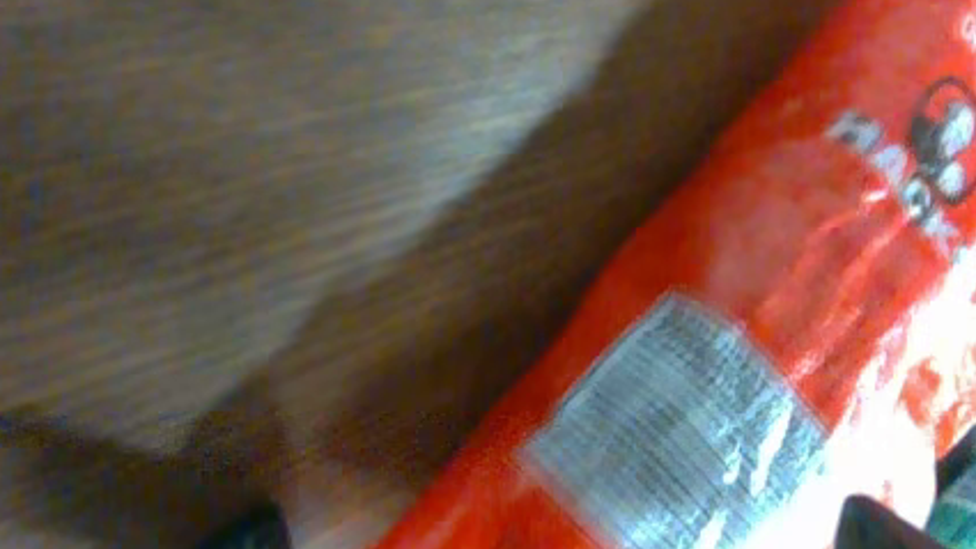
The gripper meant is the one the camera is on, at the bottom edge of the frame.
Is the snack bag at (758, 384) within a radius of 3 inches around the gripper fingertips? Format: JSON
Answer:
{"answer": true}
